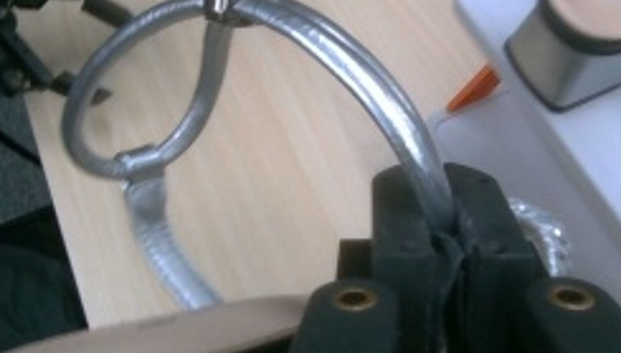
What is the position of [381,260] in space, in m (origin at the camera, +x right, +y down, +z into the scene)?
(0.010, 0.012, 0.078)

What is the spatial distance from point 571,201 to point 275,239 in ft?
0.78

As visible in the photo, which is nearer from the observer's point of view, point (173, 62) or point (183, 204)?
point (183, 204)

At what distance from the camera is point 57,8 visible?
1.785ft

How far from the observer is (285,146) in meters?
0.47

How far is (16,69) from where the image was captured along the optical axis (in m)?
0.43

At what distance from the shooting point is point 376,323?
0.219ft

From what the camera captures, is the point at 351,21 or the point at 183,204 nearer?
the point at 183,204

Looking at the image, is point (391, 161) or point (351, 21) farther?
point (351, 21)

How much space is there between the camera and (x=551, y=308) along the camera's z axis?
0.07m

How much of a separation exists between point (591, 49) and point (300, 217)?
263 mm

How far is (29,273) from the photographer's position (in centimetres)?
52.9

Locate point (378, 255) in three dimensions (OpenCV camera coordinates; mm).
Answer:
(10, 11, 79)

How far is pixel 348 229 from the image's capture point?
43.3 centimetres

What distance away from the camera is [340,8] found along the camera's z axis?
0.52 meters

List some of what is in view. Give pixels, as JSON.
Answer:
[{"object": "thin silver ankle strap", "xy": [348, 57]}]

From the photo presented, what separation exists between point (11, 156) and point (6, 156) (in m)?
0.01

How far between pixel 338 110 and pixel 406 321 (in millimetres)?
406
